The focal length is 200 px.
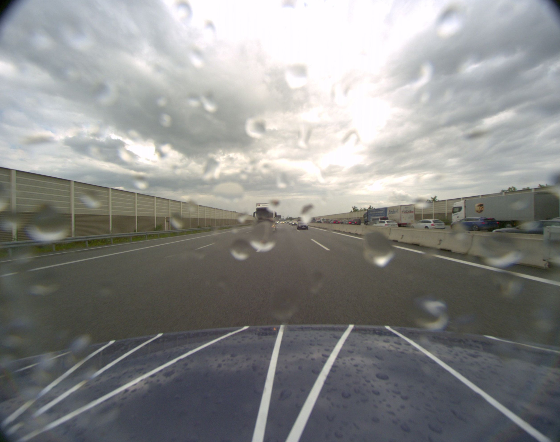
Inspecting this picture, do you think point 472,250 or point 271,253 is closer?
point 472,250

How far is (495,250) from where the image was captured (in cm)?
290

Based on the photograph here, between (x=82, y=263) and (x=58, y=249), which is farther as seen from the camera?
(x=58, y=249)

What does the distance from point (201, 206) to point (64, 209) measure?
29.9 meters

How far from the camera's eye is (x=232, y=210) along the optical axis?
257ft

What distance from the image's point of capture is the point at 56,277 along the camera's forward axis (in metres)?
6.82

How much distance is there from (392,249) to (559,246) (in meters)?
8.78

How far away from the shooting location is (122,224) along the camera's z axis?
80.2 ft

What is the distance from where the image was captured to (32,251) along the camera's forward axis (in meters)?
13.5

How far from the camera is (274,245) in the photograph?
13475mm

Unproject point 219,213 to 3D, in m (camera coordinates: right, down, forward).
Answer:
(-18.10, -2.37, 62.18)

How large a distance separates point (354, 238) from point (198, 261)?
1258cm

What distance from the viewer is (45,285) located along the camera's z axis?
5.96m

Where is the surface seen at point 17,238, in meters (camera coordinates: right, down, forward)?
(-18.86, 1.28, 14.98)

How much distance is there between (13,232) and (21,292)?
1551 centimetres

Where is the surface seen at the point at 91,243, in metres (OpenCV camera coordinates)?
(-17.46, 2.12, 19.16)

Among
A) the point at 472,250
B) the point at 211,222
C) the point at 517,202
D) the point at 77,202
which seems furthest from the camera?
the point at 211,222

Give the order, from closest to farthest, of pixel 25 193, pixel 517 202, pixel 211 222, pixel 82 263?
pixel 82 263
pixel 25 193
pixel 517 202
pixel 211 222

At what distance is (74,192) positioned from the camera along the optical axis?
62.8ft

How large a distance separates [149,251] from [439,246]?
13.8 metres

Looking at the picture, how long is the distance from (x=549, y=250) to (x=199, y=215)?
162ft

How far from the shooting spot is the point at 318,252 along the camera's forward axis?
10.1 metres
